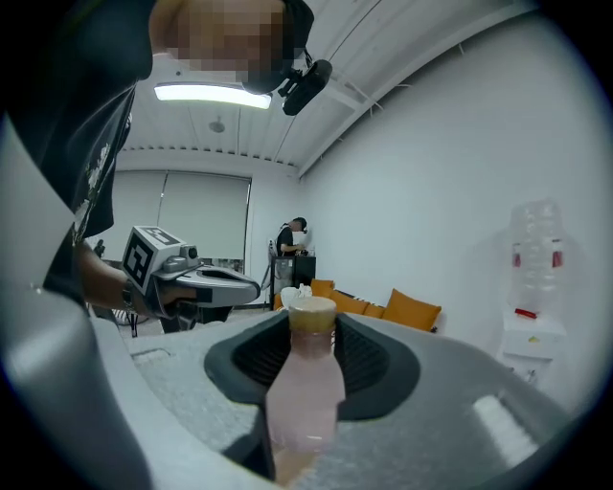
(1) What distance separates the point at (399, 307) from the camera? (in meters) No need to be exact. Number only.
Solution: 1.0
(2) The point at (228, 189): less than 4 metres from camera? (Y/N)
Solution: Y
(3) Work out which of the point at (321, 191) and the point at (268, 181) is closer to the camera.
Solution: point at (321, 191)
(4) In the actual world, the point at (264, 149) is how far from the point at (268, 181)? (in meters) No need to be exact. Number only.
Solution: 0.7
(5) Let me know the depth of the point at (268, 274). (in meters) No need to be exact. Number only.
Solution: 2.3
